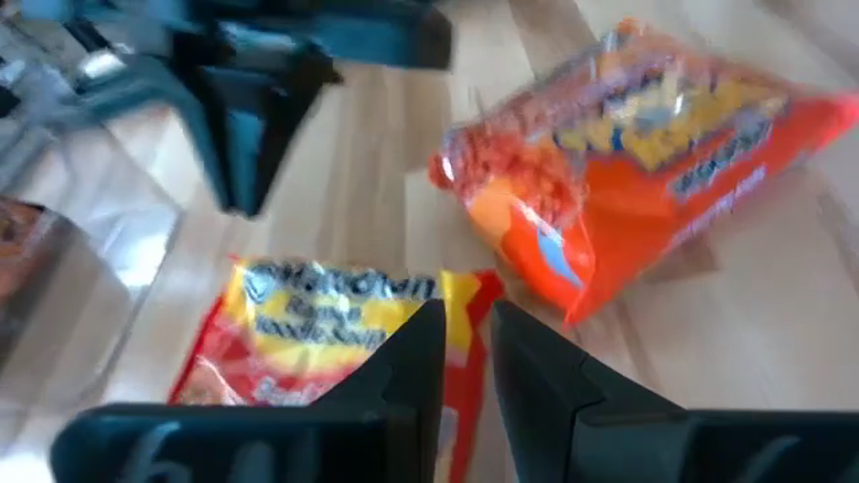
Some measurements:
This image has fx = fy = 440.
Shift needed to aim at the packet near [592, 173], excluding any forward motion?
Jog 5.1 centimeters right and 2.4 centimeters up.

If the gripper moves 10 centimeters in the direction it points, is it still short of the packet near [592, 173], or not?
No

